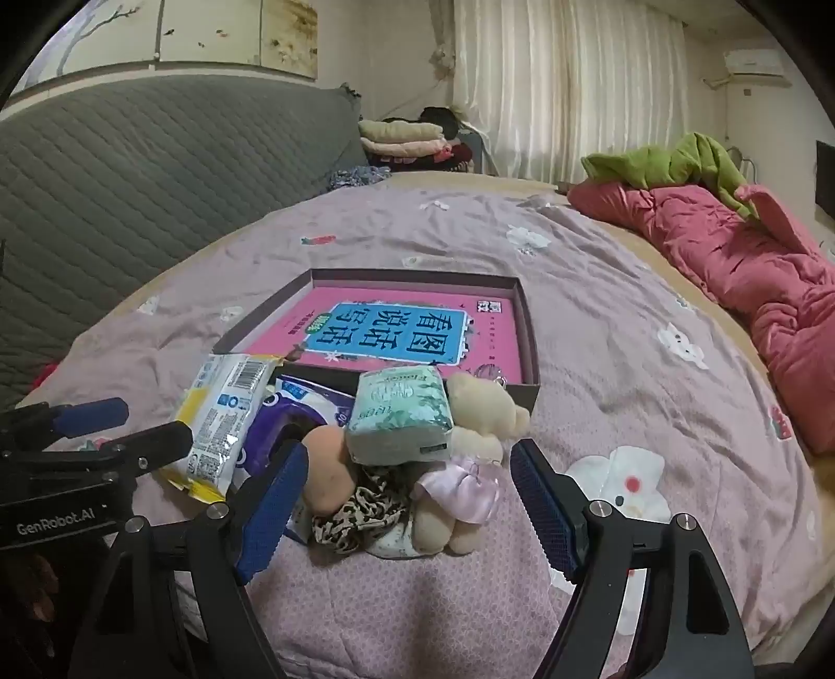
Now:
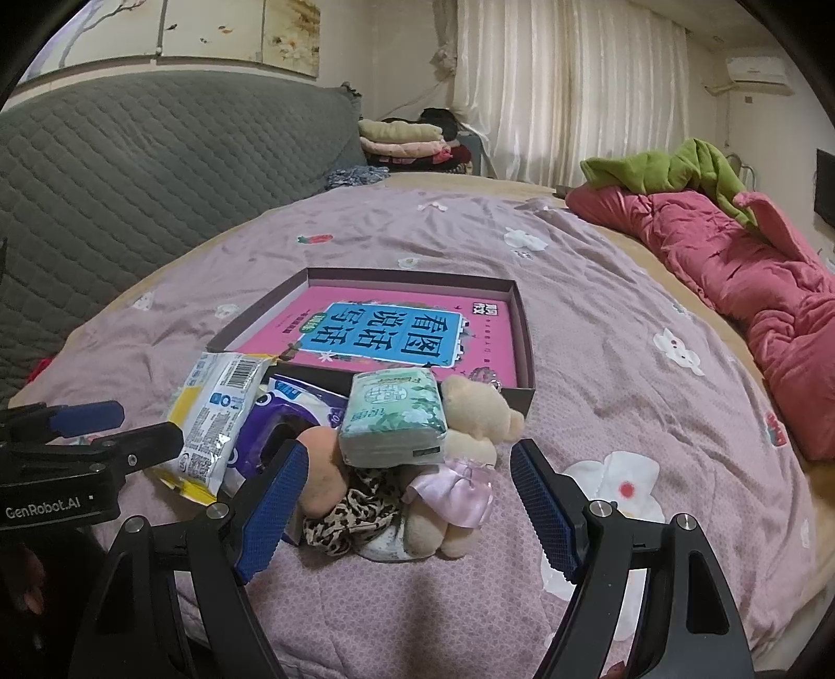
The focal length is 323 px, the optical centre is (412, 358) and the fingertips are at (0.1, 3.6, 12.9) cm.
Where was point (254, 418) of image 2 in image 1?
[262, 419]
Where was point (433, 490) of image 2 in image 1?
[441, 486]
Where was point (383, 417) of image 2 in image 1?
[390, 414]
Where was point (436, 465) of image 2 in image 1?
[443, 462]
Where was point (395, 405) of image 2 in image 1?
[402, 402]
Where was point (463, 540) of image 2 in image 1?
[470, 536]
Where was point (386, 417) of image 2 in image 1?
[393, 415]
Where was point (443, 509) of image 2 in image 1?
[451, 506]
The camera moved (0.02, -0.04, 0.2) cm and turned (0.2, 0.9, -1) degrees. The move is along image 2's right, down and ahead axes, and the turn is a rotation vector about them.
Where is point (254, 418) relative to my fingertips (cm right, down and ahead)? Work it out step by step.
In image 1: (262, 419)
Lens distortion: too large to triangulate
Depth by eye ≈ 18.1 cm
Right of the camera ≈ -9.8 cm
Down from the camera ≈ 3.8 cm
Offset = (right, down, depth) - fingertips = (-9.8, 3.8, 18.1) - (0.1, 3.6, 12.9) = (-9.9, 0.2, 5.2) cm
Would closing now pinch that exact spot? no
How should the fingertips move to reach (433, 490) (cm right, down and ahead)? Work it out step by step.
In image 1: (441, 486)
Lens distortion: small
With the camera's turn undone = (441, 486) rotated by (-0.2, -0.9, 1) degrees = (434, 488)
Parallax in y = 488 - 490 = -2 px, too small to triangulate
Depth by eye ≈ 15.6 cm
Right of the camera ≈ 1.1 cm
Down from the camera ≈ 6.8 cm
Offset = (right, down, depth) - fingertips = (1.1, 6.8, 15.6) - (0.1, 3.6, 12.9) = (1.0, 3.2, 2.7) cm
Would closing now pinch that exact spot? no
